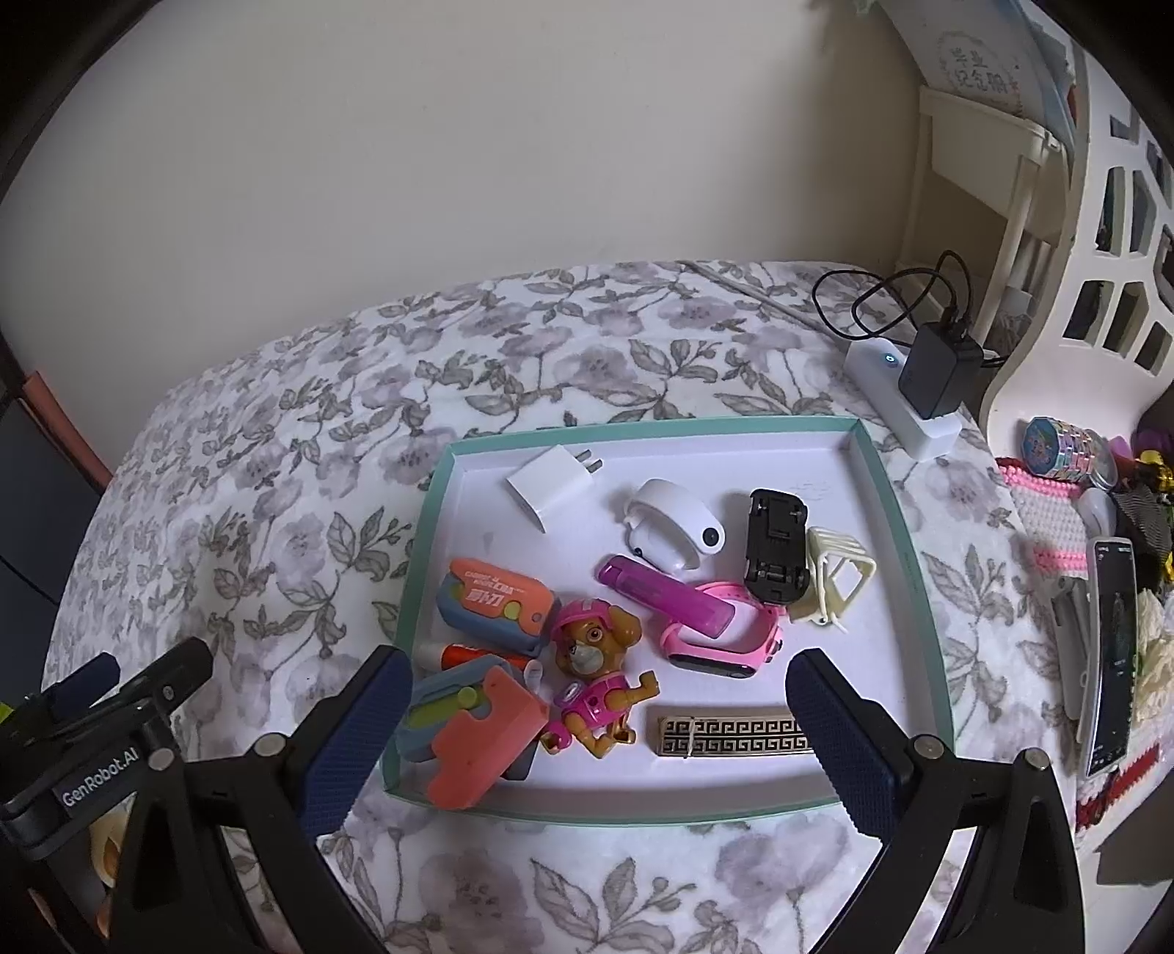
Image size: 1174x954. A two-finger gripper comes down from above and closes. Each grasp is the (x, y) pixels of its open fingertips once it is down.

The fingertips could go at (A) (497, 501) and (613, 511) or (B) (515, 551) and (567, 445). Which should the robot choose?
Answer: A

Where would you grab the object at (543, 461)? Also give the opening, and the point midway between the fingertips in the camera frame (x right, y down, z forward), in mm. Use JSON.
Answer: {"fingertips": [[515, 525], [594, 469]], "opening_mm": 64, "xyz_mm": [-26, -13, 292]}

